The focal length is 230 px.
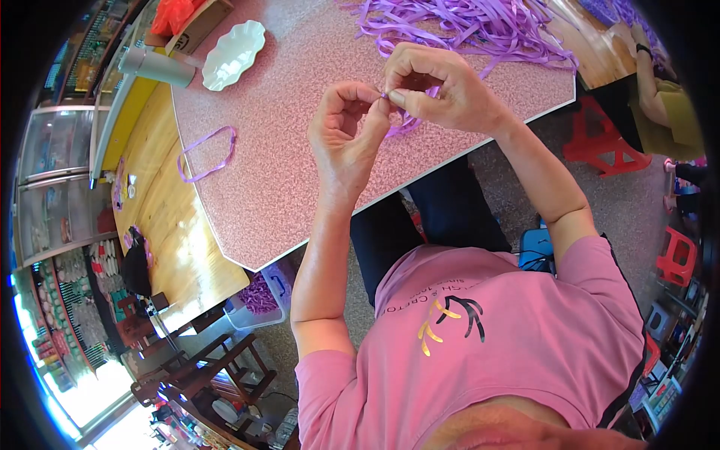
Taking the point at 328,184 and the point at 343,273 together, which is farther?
the point at 343,273

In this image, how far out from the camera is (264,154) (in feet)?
1.23

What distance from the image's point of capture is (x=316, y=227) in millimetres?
262

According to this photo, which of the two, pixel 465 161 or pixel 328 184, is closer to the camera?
pixel 328 184

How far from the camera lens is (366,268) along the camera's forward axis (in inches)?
22.80

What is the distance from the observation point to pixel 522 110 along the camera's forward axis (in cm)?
26.8

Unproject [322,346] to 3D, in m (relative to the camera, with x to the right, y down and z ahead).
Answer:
(-0.054, 0.151, 0.279)

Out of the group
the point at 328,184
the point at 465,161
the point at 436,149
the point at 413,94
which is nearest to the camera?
the point at 413,94

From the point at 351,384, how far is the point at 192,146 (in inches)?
22.82

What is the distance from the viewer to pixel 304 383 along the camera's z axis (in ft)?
0.78

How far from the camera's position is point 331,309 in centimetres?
32.1

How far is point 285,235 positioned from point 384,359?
10.67 inches

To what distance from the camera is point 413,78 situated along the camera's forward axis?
0.20 m

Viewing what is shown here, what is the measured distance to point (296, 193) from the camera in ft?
1.23

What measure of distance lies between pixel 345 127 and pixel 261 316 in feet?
4.23

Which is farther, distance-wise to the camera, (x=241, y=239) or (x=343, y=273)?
(x=241, y=239)

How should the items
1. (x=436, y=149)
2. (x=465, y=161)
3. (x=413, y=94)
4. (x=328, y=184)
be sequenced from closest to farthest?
(x=413, y=94), (x=328, y=184), (x=436, y=149), (x=465, y=161)

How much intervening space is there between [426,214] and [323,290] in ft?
0.91

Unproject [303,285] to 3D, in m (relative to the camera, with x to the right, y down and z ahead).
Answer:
(-0.082, 0.071, 0.306)

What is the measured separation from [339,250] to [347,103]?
17.3 cm

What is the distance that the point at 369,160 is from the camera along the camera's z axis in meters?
0.20

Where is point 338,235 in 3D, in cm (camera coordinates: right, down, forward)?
(-2.9, 0.2, 27.1)

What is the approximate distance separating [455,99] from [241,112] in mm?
404
